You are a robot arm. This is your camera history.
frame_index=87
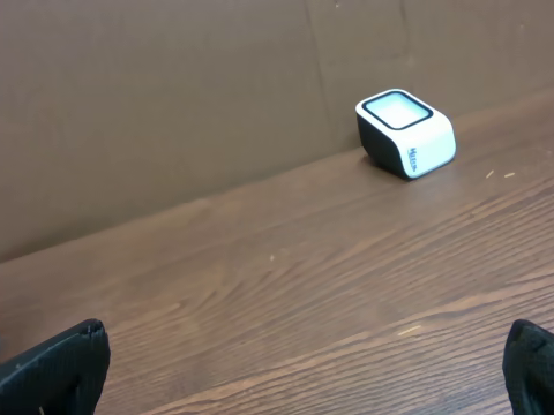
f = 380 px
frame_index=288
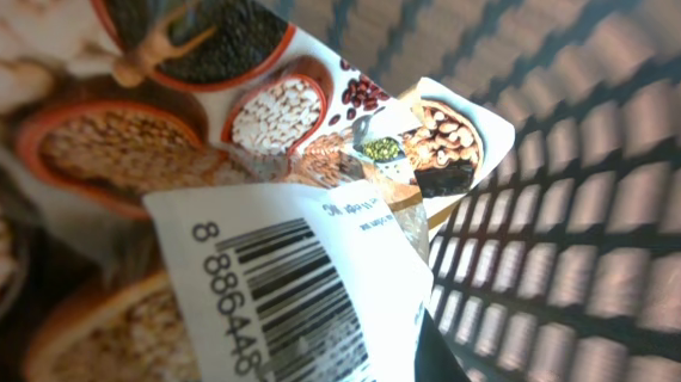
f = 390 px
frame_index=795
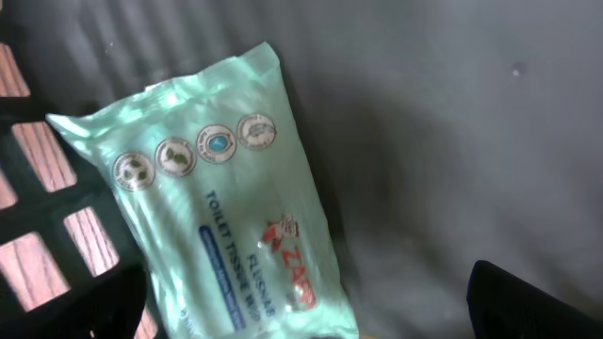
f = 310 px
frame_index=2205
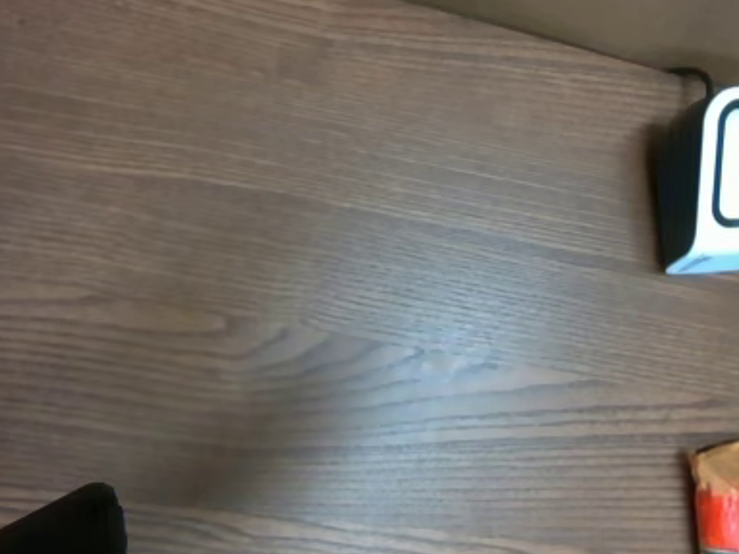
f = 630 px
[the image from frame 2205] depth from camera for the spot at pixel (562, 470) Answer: approximately 432 millimeters
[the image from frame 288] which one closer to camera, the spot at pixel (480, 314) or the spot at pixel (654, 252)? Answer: the spot at pixel (654, 252)
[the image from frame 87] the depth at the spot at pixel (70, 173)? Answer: approximately 611 millimeters
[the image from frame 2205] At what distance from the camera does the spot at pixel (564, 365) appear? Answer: approximately 444 millimeters
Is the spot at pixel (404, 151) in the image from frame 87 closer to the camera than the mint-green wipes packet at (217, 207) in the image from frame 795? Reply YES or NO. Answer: NO
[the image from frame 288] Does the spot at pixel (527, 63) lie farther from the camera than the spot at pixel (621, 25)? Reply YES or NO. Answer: YES
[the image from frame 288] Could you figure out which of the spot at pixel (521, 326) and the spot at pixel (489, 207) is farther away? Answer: the spot at pixel (489, 207)
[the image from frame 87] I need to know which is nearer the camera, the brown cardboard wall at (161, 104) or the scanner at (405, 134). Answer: the scanner
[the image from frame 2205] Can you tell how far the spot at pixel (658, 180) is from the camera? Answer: approximately 467 millimeters
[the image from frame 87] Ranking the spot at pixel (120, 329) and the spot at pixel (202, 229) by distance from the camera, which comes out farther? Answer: the spot at pixel (202, 229)
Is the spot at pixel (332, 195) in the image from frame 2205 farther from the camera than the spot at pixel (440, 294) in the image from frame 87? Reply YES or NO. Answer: YES
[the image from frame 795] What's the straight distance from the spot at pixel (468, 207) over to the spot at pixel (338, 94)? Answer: approximately 79 millimeters
